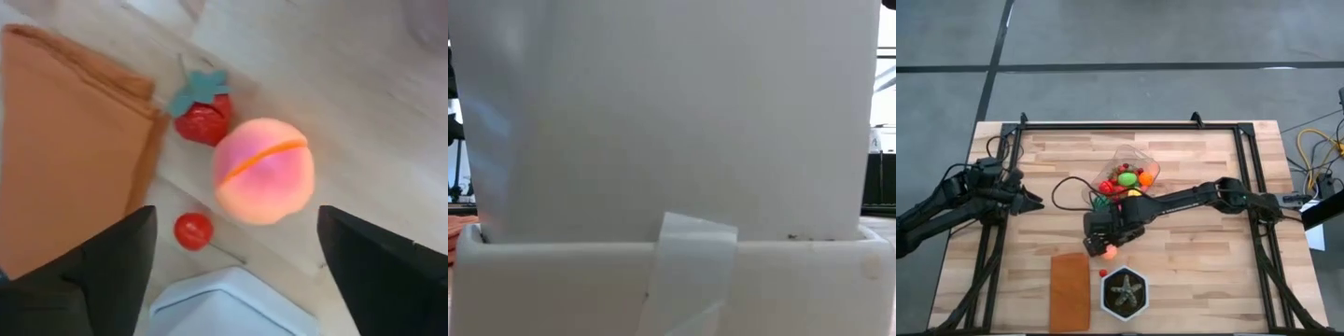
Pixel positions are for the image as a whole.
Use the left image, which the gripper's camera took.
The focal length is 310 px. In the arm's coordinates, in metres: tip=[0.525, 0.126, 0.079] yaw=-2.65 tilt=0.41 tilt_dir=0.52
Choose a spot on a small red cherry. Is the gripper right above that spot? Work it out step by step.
Small red cherry: at (192, 229)
Going straight down, the gripper lands at: (270, 183)
Error right in the picture ~ -0.052 m
Error up in the picture ~ -0.050 m
Picture right, in the arm's axes = (cos(yaw), sin(yaw)) = (cos(-2.65), sin(-2.65)) = (-0.882, -0.472)
Picture up, in the arm's axes = (-sin(yaw), cos(yaw)) = (0.472, -0.882)
Move = error right * picture right + error up * picture up = -0.052 * (-0.882, -0.472) + (-0.050) * (0.472, -0.882) = (0.022, 0.069) m
Goal = tip + move = (0.525, 0.126) + (0.022, 0.069) = (0.547, 0.195) m
Distance to move = sqrt(0.022**2 + 0.069**2) = 0.072 m
Lined up (within 0.02 m)? 0.072 >= 0.02, so no
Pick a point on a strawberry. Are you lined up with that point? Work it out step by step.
Strawberry: at (202, 115)
Going straight down, the gripper lands at: (270, 183)
Error right in the picture ~ -0.039 m
Error up in the picture ~ 0.025 m
Picture right, in the arm's axes = (cos(yaw), sin(yaw)) = (cos(-2.65), sin(-2.65)) = (-0.882, -0.472)
Picture up, in the arm's axes = (-sin(yaw), cos(yaw)) = (0.472, -0.882)
Move = error right * picture right + error up * picture up = -0.039 * (-0.882, -0.472) + 0.025 * (0.472, -0.882) = (0.046, -0.004) m
Goal = tip + move = (0.525, 0.126) + (0.046, -0.004) = (0.571, 0.122) m
Distance to move = sqrt(0.046**2 + (-0.004)**2) = 0.046 m
Lined up (within 0.02 m)? 0.046 >= 0.02, so no
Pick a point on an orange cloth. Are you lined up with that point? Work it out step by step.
Orange cloth: at (60, 150)
Going straight down, the gripper lands at: (270, 183)
Error right in the picture ~ -0.151 m
Error up in the picture ~ -0.010 m (as if seen from straight overhead; perspective puts the point's pixel above the landing spot)
Picture right, in the arm's axes = (cos(yaw), sin(yaw)) = (cos(-2.65), sin(-2.65)) = (-0.882, -0.472)
Picture up, in the arm's axes = (-sin(yaw), cos(yaw)) = (0.472, -0.882)
Move = error right * picture right + error up * picture up = -0.151 * (-0.882, -0.472) + (-0.010) * (0.472, -0.882) = (0.128, 0.080) m
Goal = tip + move = (0.525, 0.126) + (0.128, 0.080) = (0.653, 0.206) m
Distance to move = sqrt(0.128**2 + 0.080**2) = 0.151 m
Lined up (within 0.02 m)? 0.151 >= 0.02, so no
